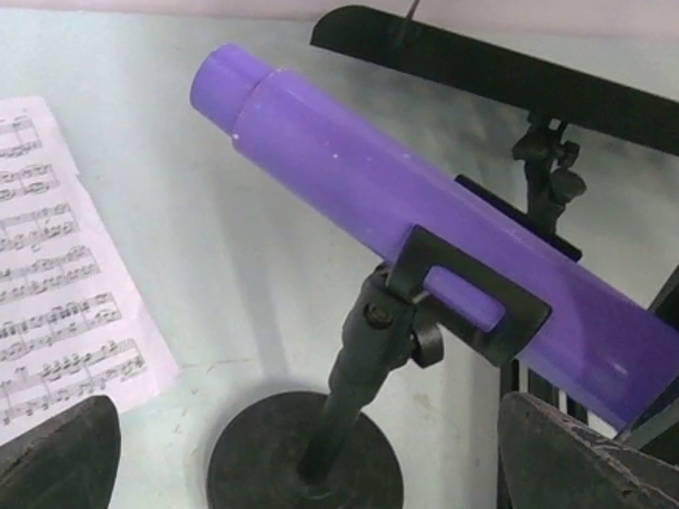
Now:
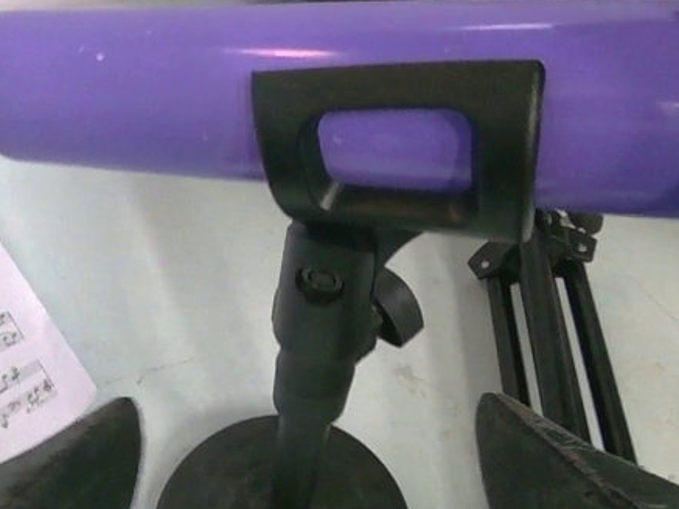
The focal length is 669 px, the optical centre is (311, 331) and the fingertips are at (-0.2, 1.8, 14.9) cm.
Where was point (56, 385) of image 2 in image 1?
[146, 362]
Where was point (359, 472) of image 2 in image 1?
[374, 452]
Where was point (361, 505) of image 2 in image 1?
[369, 476]
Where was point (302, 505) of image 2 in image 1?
[326, 464]
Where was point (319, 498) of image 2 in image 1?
[339, 463]
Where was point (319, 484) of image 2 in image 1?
[342, 453]
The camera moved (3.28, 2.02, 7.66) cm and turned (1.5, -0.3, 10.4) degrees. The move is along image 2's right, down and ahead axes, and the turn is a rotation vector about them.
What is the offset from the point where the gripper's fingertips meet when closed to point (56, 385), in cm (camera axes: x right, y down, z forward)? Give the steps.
In image 1: (146, 362)
Lens distortion: small
Corrected for the turn = (146, 362) rotated by (-1.5, 0.3, -10.4) degrees = (159, 408)
Disparity in x = 159 − 56 = 103 px
Pixels from centre = 159 − 311 = -152 px
Depth = (focal length × move right − pixels from centre × move ahead) ÷ disparity = (669 × 3.28 − (-152) × 7.66) ÷ 103 = (2194.32 − (-1164.32)) ÷ 103 = 3358.64 ÷ 103 = 32.6 cm
Right of the camera = (x − centre x) × depth ÷ focal length = (56 − 311) × 32.6 ÷ 669 = -12.4 cm
Down from the camera = (y − centre y) × depth ÷ focal length = (385 − 331) × 32.6 ÷ 669 = 2.6 cm
Offset = (right, down, depth) − fingertips = (-12.4, 2.6, 32.6) − (-0.2, 1.8, 14.9) = (-12.2, 0.8, 17.7) cm
If I closed now, would that point be between the fingertips? no
